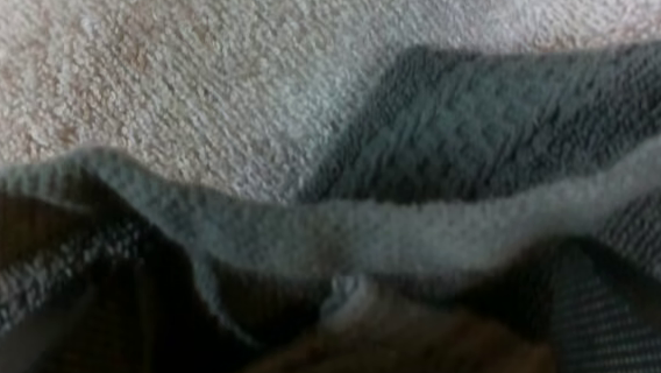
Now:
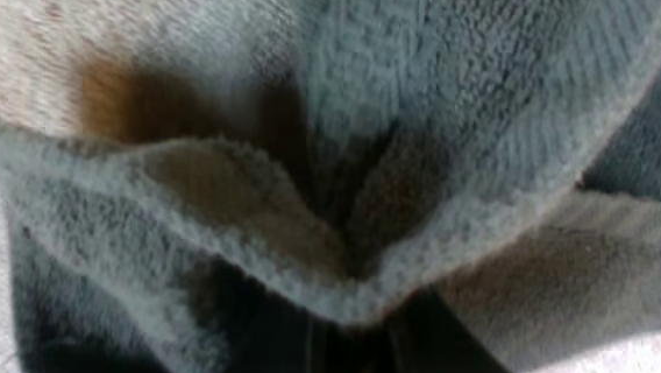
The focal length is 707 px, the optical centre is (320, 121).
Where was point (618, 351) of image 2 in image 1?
out of view
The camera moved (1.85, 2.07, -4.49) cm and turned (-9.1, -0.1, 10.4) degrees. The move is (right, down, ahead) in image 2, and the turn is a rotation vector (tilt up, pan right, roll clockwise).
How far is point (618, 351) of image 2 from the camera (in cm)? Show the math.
In image 1: out of view, so can't triangulate
Depth ≈ 23.1 cm
